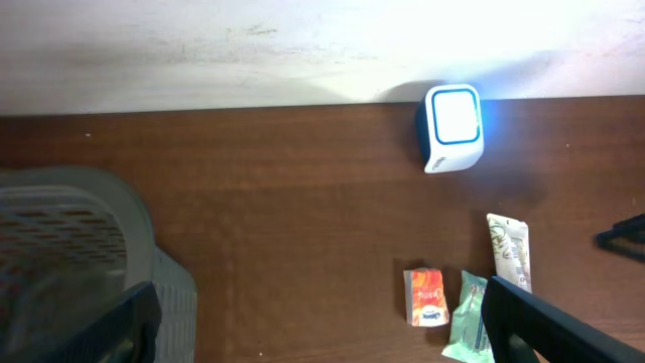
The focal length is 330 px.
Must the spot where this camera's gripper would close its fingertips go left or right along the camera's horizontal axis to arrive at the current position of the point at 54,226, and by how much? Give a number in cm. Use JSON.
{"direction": "left", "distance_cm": 24.8}

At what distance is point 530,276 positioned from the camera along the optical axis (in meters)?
0.485

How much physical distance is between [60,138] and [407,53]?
58.6 centimetres

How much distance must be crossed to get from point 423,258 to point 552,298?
206 millimetres

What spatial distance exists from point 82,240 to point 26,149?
322 mm

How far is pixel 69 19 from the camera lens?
39.1 cm

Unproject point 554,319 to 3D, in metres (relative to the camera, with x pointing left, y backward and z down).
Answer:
(-0.049, -0.068, 0.029)

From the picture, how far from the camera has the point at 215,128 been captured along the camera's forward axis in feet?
1.871

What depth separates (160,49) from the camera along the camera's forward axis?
0.445m

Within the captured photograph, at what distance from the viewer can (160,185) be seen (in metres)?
0.529

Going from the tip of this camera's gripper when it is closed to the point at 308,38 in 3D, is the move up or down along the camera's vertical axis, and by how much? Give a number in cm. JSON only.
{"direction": "up", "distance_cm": 23.0}

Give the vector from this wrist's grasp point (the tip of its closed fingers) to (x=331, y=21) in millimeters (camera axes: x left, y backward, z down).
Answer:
(-11, -328, -242)

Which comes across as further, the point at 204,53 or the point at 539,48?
the point at 539,48

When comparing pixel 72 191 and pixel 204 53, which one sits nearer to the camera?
pixel 72 191

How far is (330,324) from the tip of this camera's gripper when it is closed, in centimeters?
41.2

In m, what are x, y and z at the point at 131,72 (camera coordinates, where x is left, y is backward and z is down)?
(0.285, -0.482, -0.164)

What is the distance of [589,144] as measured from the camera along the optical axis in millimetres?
603

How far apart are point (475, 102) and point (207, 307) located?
0.513m

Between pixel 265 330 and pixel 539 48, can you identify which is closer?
pixel 265 330

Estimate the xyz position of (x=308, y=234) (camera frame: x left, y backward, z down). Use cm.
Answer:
(2.3, -51.5, 8.2)

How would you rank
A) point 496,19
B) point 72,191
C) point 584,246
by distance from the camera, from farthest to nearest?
point 584,246
point 496,19
point 72,191

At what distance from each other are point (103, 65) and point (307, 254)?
1.331ft

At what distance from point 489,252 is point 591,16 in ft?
1.193

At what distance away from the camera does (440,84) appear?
1.859 feet

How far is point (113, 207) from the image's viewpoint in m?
0.226

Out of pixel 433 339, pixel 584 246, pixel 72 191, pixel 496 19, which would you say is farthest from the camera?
pixel 584 246

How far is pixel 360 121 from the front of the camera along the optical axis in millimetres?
591
